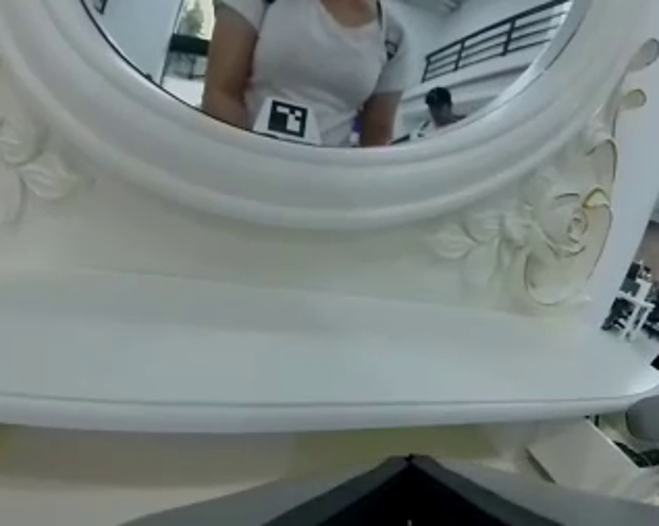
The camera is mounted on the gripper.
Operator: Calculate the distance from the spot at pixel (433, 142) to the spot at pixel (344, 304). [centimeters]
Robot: 12.9 cm
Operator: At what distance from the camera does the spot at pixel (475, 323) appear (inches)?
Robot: 9.5 in
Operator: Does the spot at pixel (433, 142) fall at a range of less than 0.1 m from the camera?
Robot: nope
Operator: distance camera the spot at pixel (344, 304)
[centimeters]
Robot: 22.6 cm
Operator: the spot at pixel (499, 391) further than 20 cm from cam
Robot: nope
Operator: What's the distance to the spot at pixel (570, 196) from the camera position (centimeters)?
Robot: 22.4 cm
